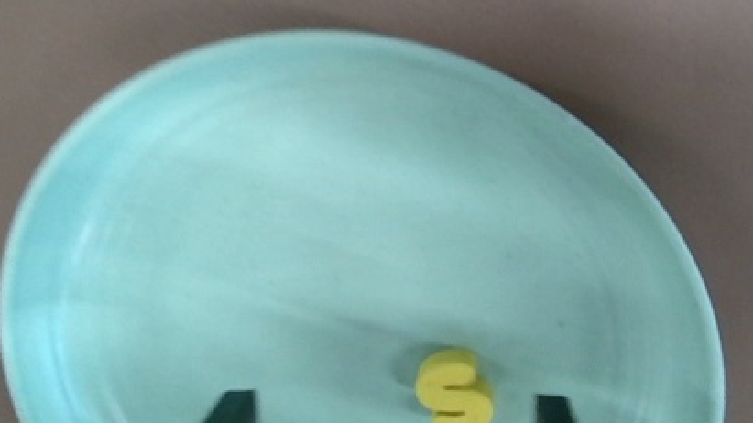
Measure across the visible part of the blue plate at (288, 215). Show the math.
Actual span: about 19.2 cm
Opposite edges: (0, 319), (713, 319)
Span in the image = 713 - 0 = 713 px
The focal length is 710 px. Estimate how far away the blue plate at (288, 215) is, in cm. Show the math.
Depth = focal length * actual span / span in the image = 710 * 19.2 / 713 = 19.1 cm
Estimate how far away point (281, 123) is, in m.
0.190
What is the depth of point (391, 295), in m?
0.205
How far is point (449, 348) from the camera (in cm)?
20.8
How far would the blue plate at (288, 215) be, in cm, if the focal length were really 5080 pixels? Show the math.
Depth = focal length * actual span / span in the image = 5080 * 19.2 / 713 = 136.8 cm
